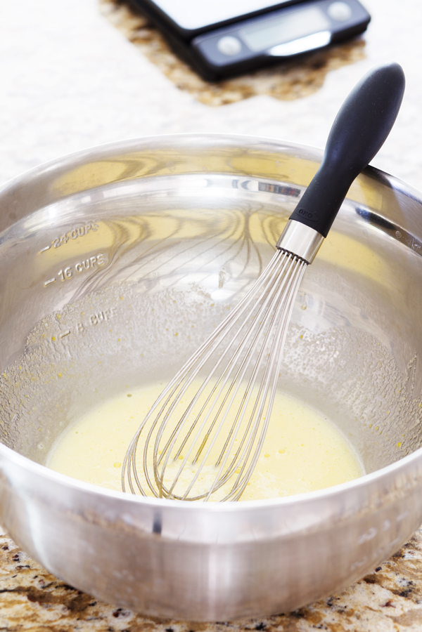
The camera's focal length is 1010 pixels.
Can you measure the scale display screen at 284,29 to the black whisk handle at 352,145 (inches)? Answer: They're about 11.9in apart.
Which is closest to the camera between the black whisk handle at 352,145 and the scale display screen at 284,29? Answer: That would be the black whisk handle.
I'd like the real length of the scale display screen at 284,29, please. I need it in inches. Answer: around 2.6in
